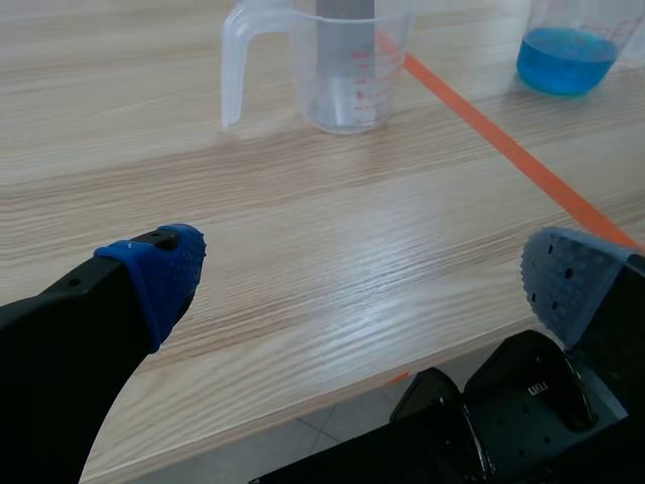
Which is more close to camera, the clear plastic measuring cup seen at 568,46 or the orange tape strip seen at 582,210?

orange tape strip

